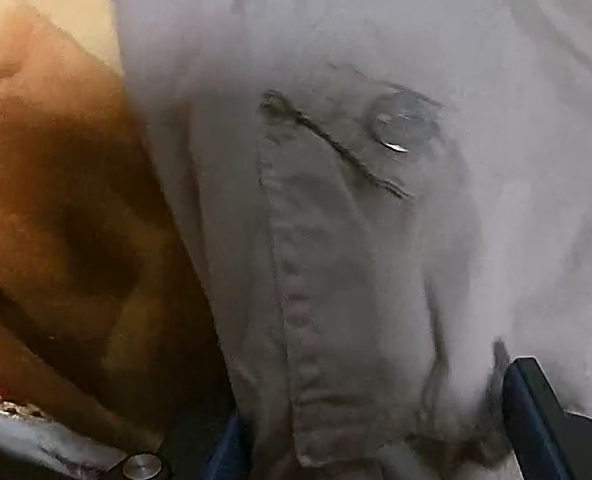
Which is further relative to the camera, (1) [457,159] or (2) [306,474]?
(1) [457,159]

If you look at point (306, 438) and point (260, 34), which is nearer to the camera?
point (306, 438)

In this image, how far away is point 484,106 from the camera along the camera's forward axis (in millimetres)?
132

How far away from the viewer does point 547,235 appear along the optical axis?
0.127m

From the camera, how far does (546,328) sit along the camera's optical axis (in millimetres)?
122

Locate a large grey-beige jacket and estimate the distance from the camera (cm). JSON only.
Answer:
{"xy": [477, 96], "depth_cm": 13.3}

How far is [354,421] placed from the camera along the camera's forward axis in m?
0.105

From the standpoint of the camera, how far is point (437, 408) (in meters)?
0.110

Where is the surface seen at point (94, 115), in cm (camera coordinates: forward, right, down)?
(11.7, -4.9, -2.9)

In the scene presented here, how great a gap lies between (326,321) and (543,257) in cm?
6.2

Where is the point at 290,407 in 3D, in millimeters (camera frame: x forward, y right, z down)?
(103, -2, 34)

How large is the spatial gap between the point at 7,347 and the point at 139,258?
3.7 cm

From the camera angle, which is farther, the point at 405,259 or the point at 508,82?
the point at 508,82

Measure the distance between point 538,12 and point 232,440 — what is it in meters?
0.153

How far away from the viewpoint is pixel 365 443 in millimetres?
105

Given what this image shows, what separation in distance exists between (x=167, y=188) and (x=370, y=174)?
0.046 meters

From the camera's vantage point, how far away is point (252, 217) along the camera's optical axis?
0.110 metres

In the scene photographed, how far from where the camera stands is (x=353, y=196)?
0.377ft
